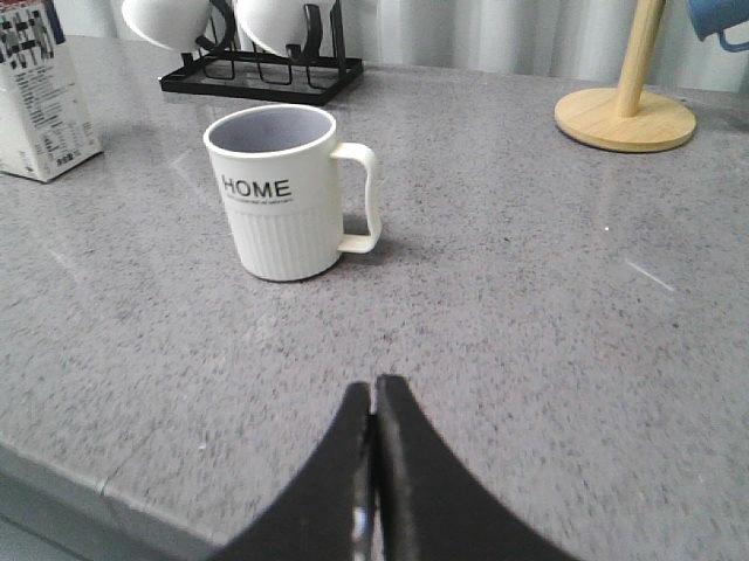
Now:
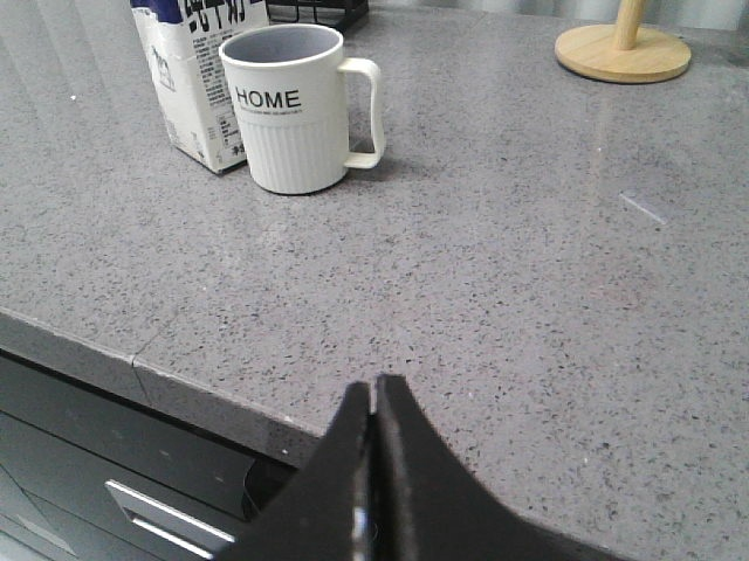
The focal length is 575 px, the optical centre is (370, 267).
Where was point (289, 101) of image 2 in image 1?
[279, 190]
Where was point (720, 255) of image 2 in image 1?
[744, 357]
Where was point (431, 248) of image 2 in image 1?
[432, 346]
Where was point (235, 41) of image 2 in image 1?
[221, 126]
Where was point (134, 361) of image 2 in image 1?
[103, 490]
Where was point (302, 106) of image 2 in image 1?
[293, 195]
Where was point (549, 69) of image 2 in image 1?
[549, 136]
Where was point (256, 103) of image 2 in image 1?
[244, 192]
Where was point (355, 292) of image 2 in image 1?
hidden
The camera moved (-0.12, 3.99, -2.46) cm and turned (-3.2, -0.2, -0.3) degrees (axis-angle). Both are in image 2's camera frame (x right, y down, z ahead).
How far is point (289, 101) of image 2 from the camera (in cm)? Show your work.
Same point in image 1: (279, 190)
Lens distortion: small
Corrected for the turn = (279, 190) rotated by (3.2, 0.2, 0.3) degrees = (281, 157)
Parallax in y = 157 - 101 = 56 px
Pixels from centre = 157 - 267 = -110 px
Depth = (focal length * move down - pixels from centre * move ahead) / parallax = (575 * 3.99 - (-110) * (-2.46)) / 56 = (2294.25 - 270.6) / 56 = 2023.65 / 56 = 36.1 cm
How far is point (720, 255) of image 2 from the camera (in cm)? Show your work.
Same point in image 1: (744, 357)
Lens distortion: small
Corrected for the turn = (744, 357) rotated by (3.2, 0.2, 0.3) degrees = (744, 326)
Parallax in y = 326 - 255 = 71 px
Pixels from centre = 326 - 267 = 59 px
Depth = (focal length * move down - pixels from centre * move ahead) / parallax = (575 * 3.99 - 59 * (-2.46)) / 71 = (2294.25 - (-145.14)) / 71 = 2439.39 / 71 = 34.4 cm
